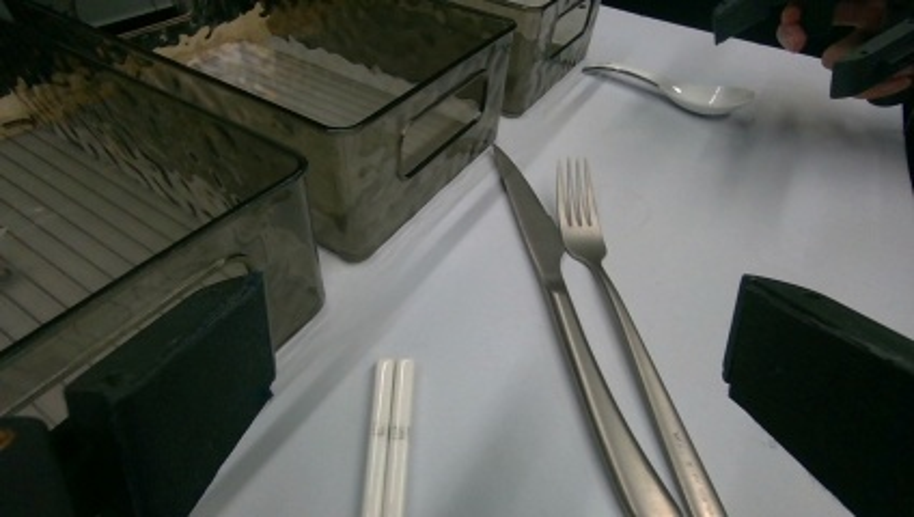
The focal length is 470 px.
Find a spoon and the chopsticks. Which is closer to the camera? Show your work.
Spoon: pixel (680, 93), depth ≈ 37.3 cm
Chopsticks: pixel (389, 429), depth ≈ 18.0 cm
Compare the depths: 18.0 < 37.3
Closer: chopsticks
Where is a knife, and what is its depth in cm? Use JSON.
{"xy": [552, 283], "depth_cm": 23.3}
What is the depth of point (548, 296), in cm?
22.8
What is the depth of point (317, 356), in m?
0.201
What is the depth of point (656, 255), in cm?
25.9
